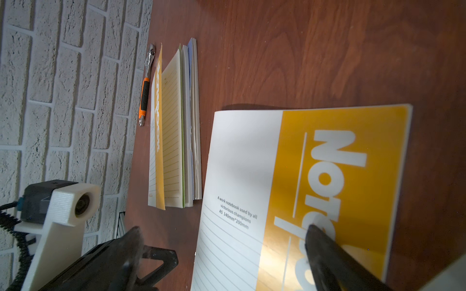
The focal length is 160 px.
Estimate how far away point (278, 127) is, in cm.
12.1
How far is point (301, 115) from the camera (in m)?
0.110
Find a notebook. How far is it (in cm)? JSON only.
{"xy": [300, 168], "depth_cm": 10.6}
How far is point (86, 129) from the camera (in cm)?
49.6
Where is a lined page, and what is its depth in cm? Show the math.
Position in the image: (172, 132)
Opposite edges: (170, 61), (173, 206)
Span in the image = sqrt((173 - 170)^2 + (206 - 61)^2) = 145 px
Actual span ≈ 19.7 cm
Depth = focal length * actual span / span in the image = 160 * 19.7 / 145 = 21.7 cm
